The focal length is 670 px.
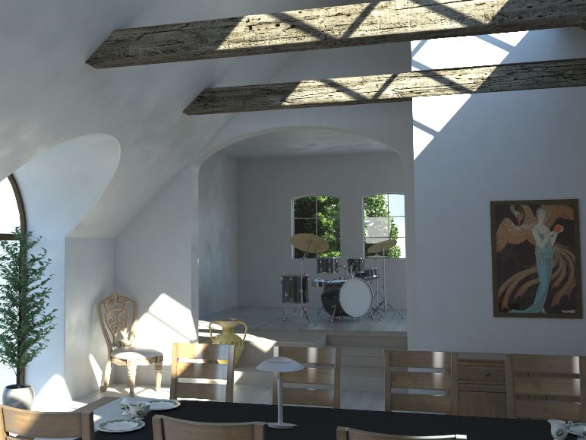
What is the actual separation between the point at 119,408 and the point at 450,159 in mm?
3837

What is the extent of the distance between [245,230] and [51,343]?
649cm

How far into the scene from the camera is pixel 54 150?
22.1 feet

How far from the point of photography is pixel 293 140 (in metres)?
11.2

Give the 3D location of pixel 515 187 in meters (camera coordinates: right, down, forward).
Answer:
(2.01, -0.30, 6.21)

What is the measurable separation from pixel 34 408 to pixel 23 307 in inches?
48.4

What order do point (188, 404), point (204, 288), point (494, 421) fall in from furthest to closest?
1. point (204, 288)
2. point (188, 404)
3. point (494, 421)

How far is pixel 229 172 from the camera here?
13073 millimetres

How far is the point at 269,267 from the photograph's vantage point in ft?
43.7

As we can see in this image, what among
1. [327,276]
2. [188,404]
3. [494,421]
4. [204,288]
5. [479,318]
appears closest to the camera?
[494,421]

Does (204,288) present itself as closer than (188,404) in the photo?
No

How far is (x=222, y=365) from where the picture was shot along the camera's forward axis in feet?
15.4

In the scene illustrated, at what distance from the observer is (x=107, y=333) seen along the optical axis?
7.88m

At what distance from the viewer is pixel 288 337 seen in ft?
29.8

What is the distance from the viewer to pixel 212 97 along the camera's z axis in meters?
6.90

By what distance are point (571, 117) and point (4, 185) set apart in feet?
18.7

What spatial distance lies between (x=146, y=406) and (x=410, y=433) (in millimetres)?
1404

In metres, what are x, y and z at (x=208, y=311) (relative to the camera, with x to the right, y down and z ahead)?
(-1.48, 1.61, 11.75)

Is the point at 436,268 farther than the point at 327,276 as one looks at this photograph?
No

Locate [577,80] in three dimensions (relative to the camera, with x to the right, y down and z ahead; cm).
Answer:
(254, -124, 614)

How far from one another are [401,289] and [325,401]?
8439 millimetres

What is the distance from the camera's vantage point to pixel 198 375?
15.5 ft

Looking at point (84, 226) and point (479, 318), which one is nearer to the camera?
point (479, 318)
